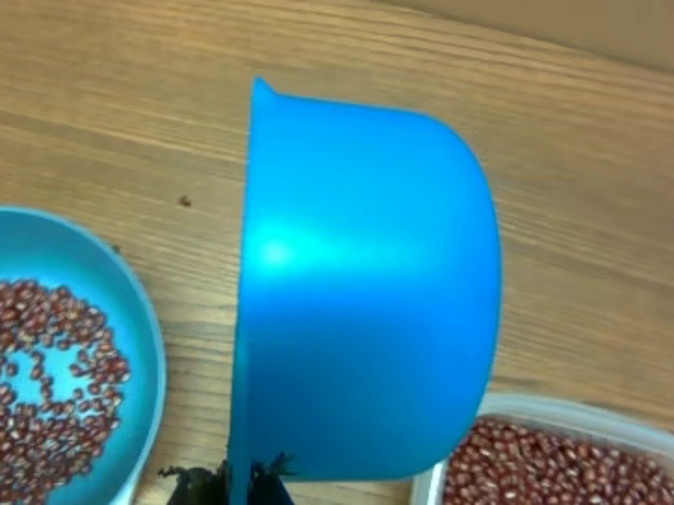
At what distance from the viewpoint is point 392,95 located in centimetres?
44.7

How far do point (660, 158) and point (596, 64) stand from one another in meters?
0.08

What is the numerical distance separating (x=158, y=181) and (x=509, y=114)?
25.4 cm

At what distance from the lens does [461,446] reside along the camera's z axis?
13.25 inches

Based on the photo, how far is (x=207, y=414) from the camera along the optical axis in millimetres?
359

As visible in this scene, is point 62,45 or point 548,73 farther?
point 548,73

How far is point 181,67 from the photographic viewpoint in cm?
42.5

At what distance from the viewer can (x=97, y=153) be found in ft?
1.30

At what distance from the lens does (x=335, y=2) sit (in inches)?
18.17

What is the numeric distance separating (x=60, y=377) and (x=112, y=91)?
208 mm

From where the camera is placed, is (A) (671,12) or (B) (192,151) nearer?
(B) (192,151)

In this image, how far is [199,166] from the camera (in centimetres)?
40.5

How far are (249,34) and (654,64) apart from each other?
0.30m

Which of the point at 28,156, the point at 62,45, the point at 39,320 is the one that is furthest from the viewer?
the point at 62,45

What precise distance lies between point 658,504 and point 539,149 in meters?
0.24

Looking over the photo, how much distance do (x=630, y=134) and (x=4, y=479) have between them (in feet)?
1.53

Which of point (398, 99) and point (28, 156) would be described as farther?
point (398, 99)

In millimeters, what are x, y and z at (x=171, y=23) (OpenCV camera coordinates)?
(-121, -168, 434)

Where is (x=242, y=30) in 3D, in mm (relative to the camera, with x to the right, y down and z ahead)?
(-70, -162, 442)

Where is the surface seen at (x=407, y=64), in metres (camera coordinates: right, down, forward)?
(0.049, -0.137, 0.456)

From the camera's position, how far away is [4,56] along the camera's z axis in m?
0.40

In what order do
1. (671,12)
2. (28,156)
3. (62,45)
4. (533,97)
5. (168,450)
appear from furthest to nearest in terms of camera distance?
(671,12), (533,97), (62,45), (28,156), (168,450)

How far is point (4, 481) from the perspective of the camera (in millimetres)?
286
